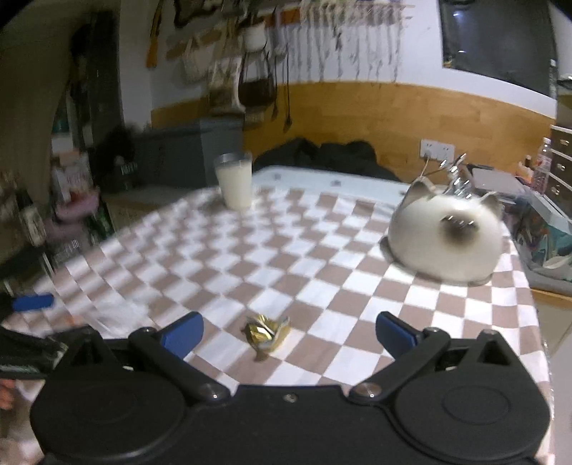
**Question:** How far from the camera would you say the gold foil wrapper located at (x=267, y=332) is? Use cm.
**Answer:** 25.6

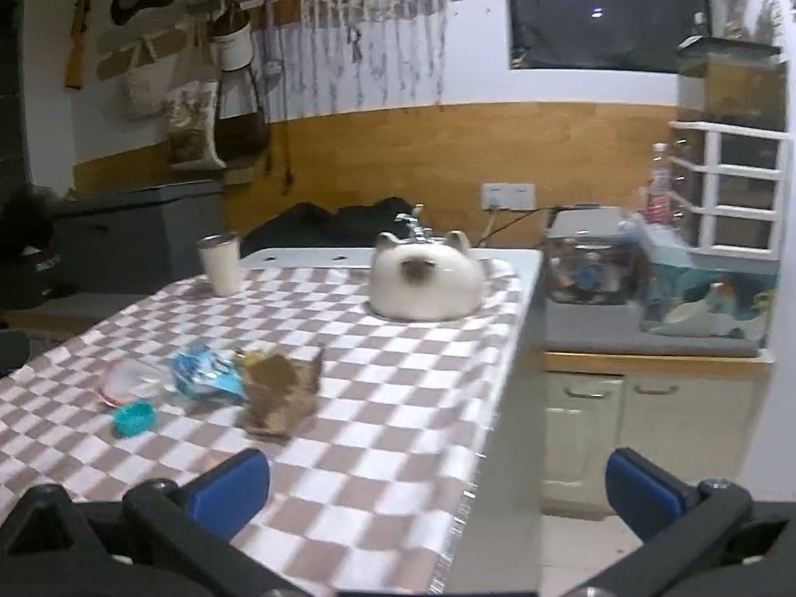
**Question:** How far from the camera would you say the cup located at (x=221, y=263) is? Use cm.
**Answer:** 90.4

